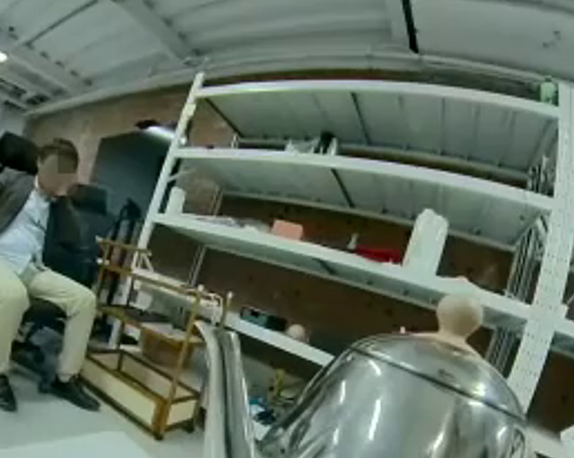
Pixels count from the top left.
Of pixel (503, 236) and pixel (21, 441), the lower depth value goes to pixel (21, 441).
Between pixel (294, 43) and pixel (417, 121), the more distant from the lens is pixel (294, 43).
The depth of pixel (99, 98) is 3.62 m.
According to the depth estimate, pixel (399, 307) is 1.84 m from the camera.
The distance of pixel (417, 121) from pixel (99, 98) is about 3.51 m.
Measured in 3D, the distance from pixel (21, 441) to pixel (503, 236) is 2.27 m.
